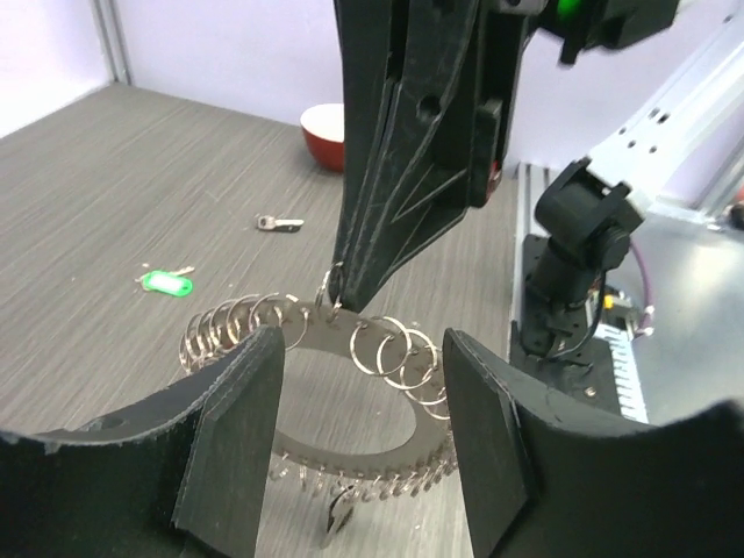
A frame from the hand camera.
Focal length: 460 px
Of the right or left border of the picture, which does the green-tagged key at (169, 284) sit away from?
right
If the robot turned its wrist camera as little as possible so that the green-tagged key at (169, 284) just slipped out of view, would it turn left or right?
right
